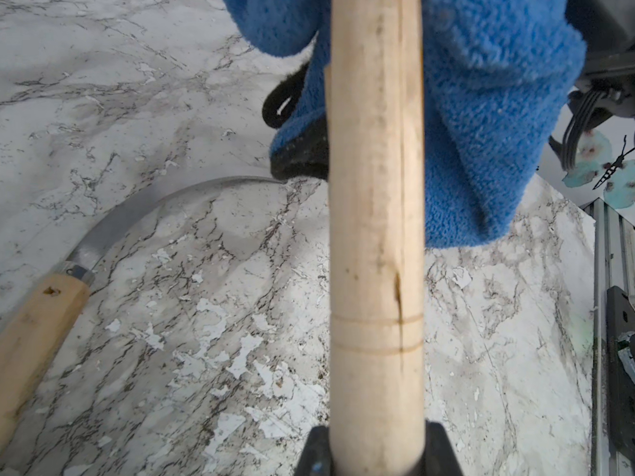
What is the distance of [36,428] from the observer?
0.554ft

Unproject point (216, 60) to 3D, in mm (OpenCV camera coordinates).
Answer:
(-99, -168, 368)

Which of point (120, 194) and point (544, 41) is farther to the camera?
point (120, 194)

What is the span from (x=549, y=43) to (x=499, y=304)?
270mm

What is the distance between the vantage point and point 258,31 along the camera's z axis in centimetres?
10.2

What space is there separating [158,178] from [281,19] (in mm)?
199

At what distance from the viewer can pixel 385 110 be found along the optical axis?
0.064 metres

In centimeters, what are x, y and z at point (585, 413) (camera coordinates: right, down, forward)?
(23.0, 14.1, 25.5)

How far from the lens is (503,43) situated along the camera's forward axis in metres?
0.074

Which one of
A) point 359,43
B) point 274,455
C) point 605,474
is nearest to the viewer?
point 359,43

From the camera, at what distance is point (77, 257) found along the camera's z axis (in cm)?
20.6

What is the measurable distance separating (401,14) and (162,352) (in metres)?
0.196

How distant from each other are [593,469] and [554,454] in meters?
0.038

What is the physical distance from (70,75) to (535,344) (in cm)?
44.1

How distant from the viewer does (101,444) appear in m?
0.171

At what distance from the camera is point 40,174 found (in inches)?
9.49

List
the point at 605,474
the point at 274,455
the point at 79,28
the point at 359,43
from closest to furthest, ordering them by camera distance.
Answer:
1. the point at 359,43
2. the point at 274,455
3. the point at 605,474
4. the point at 79,28

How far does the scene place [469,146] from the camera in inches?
3.83

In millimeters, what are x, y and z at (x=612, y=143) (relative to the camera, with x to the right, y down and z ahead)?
(446, -135, 456)

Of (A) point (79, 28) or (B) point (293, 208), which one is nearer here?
(B) point (293, 208)

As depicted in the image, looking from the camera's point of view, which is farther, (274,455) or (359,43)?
(274,455)

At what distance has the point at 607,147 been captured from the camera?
0.461 metres

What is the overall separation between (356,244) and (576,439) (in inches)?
12.00
